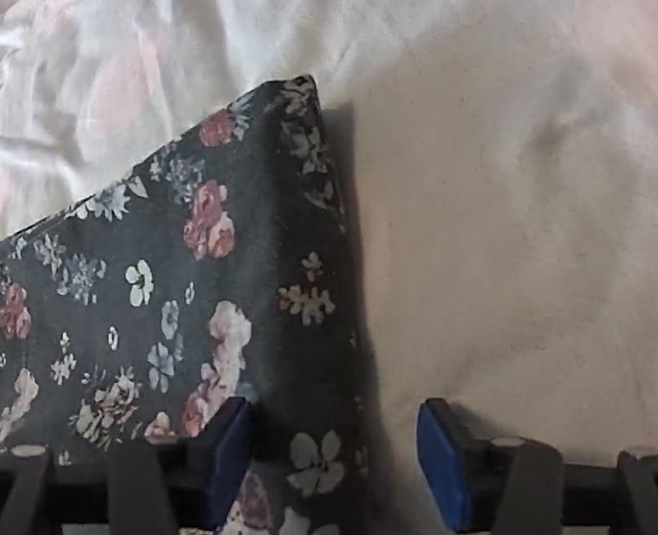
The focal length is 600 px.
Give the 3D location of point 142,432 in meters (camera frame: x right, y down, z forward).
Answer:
(-0.067, 0.059, 0.207)

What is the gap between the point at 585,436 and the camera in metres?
0.141

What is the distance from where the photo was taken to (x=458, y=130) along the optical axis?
0.190m

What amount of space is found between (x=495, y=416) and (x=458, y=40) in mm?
127

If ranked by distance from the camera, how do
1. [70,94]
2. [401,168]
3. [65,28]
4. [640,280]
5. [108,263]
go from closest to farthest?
[640,280], [401,168], [108,263], [70,94], [65,28]

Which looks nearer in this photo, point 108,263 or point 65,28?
point 108,263

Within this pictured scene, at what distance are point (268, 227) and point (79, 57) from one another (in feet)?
0.870

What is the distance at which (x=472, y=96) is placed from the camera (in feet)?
0.626

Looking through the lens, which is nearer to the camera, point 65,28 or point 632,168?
point 632,168

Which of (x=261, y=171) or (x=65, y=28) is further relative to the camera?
(x=65, y=28)

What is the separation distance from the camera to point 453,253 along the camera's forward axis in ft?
0.583

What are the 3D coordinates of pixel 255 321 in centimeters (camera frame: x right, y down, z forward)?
(-2.1, 1.6, 17.7)

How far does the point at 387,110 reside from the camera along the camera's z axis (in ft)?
0.682

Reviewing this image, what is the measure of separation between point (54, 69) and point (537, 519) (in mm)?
419

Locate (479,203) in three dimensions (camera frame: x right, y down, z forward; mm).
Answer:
(45, -19, 178)

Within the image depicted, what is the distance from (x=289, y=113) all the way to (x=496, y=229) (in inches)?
3.06

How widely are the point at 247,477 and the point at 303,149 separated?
10.3 cm

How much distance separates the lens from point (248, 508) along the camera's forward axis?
0.530 feet

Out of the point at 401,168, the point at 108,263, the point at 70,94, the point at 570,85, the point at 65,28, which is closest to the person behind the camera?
the point at 570,85

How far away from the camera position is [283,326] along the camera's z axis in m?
0.172

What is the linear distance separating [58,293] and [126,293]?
5.4 centimetres

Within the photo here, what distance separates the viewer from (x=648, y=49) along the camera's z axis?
0.529 ft

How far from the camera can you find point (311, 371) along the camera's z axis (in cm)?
16.7
